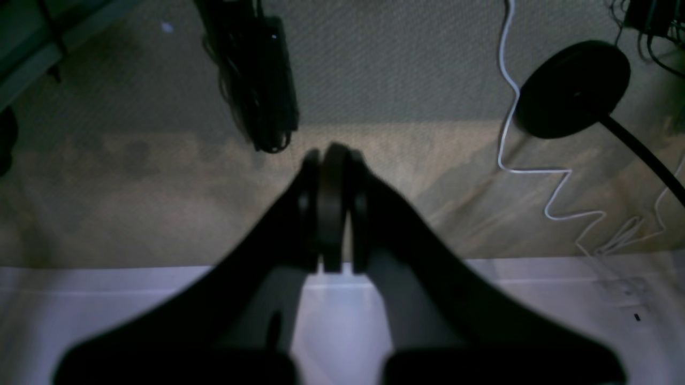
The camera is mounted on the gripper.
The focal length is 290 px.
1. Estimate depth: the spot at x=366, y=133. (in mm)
The depth is 271 millimetres.
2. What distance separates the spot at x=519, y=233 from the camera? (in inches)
Maybe 15.5 inches.
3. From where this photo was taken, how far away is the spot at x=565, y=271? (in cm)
Its depth is about 43.9 centimetres.
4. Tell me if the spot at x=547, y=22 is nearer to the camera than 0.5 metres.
yes
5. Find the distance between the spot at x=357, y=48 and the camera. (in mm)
Approximately 219 millimetres.
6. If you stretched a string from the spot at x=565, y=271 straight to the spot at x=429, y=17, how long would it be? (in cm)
Around 43.3 centimetres, point to point.
